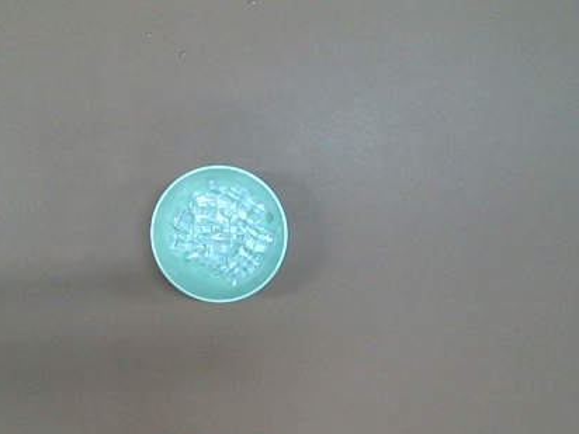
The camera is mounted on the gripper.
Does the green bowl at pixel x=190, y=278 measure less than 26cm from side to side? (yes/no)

Yes

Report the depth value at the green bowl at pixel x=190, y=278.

Approximately 22.1in.

